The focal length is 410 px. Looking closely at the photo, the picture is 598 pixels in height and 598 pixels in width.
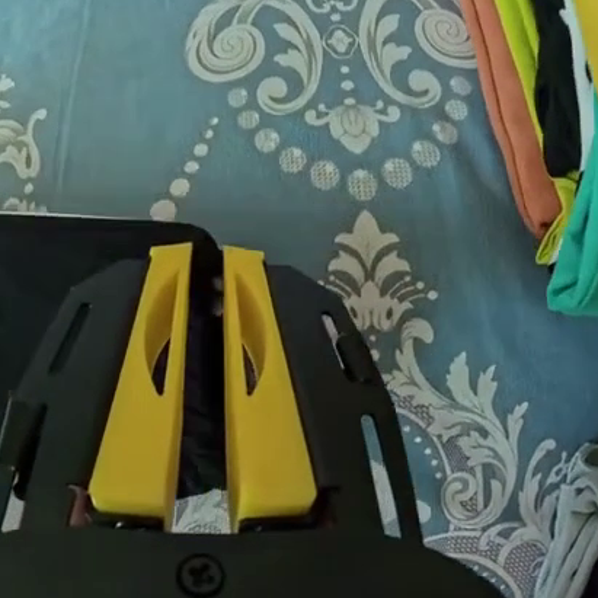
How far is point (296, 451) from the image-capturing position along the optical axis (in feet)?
0.23

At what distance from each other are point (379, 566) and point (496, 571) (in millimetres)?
202

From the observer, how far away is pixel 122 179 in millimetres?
244

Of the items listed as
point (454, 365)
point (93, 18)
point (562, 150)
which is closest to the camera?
point (562, 150)

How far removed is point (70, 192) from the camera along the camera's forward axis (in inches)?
9.77

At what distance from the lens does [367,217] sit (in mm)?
221

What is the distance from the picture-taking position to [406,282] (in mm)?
214

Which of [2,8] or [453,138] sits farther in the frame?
[2,8]

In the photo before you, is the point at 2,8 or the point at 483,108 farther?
the point at 2,8

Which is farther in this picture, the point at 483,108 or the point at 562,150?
the point at 483,108

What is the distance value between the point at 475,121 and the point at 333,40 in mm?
106

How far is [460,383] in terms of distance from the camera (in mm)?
204

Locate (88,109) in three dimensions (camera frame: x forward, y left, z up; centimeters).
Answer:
(25.6, 15.4, 14.3)

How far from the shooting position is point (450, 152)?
22.1 cm

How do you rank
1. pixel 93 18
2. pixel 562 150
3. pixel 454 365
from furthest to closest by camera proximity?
pixel 93 18
pixel 454 365
pixel 562 150

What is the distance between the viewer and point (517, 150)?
7.47 inches

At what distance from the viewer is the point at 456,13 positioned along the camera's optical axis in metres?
0.23

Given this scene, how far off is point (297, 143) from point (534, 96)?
13.4 cm

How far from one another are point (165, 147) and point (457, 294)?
0.20 m

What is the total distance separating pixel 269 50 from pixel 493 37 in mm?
143

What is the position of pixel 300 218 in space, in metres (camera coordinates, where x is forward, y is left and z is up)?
(0.226, -0.002, 0.044)

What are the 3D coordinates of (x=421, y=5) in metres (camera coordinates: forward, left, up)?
(0.236, -0.096, 0.197)

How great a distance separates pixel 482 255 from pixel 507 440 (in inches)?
3.78
